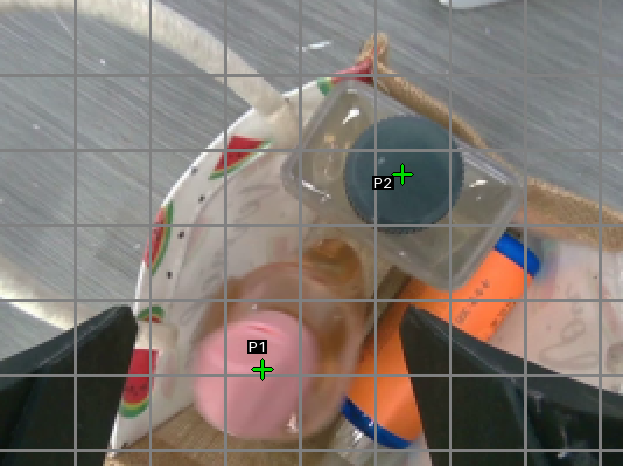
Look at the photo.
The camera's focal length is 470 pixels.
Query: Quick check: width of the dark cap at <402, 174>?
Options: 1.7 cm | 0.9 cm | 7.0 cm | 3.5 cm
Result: 3.5 cm
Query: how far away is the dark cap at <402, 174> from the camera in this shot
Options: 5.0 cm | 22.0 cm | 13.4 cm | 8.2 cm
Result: 13.4 cm
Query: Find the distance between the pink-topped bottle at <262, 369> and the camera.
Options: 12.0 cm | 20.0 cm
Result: 12.0 cm
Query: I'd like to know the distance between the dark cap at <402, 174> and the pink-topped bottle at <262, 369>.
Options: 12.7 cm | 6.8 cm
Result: 6.8 cm
